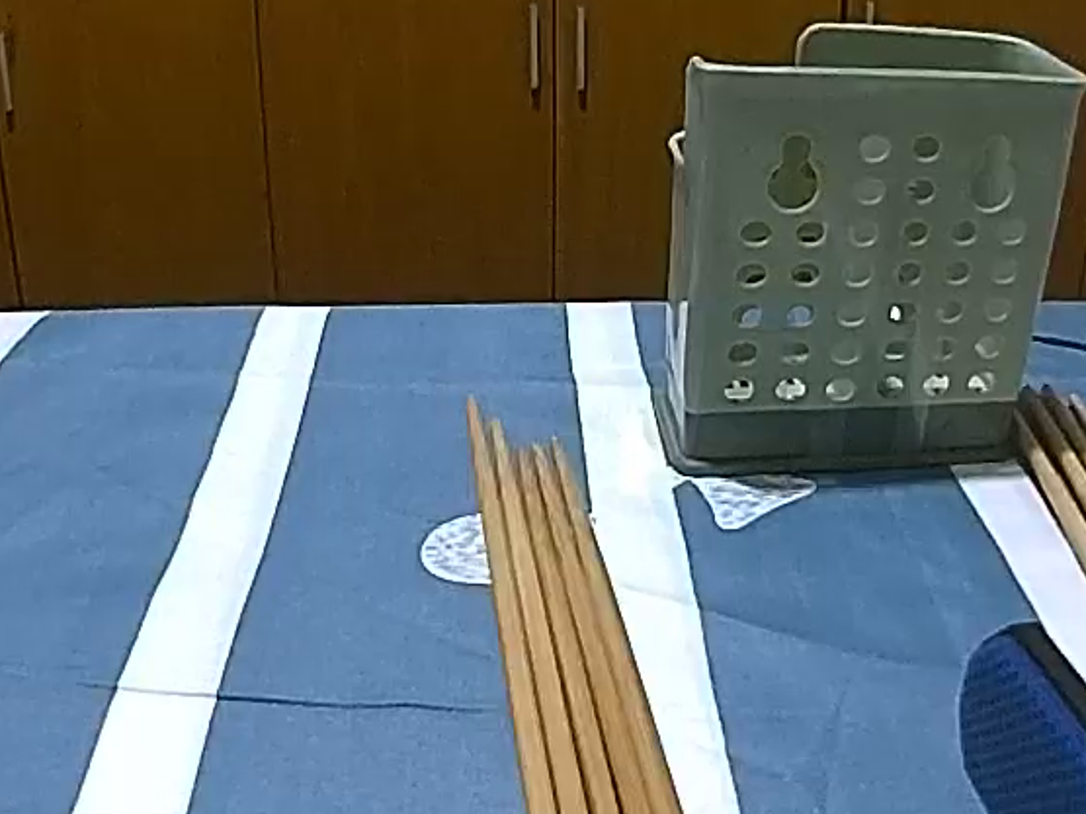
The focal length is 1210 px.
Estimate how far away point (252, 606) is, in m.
0.346
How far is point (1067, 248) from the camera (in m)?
1.627
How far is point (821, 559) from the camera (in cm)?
36.1
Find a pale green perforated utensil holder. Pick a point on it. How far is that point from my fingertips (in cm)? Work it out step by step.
Where the fingertips would meet: pixel (459, 612), depth ≈ 13.1 cm
Pale green perforated utensil holder: pixel (862, 190), depth ≈ 36.8 cm
Ahead = object depth - fingertip depth = 36.8 - 13.1 = 23.7 cm
Right of the fingertips ≈ 12.7 cm
Down from the fingertips ≈ -6.9 cm
Straight-line distance = sqrt(ahead^2 + right^2 + down^2) = sqrt(23.7^2 + 12.7^2 + (-6.9)^2) = 27.8 cm
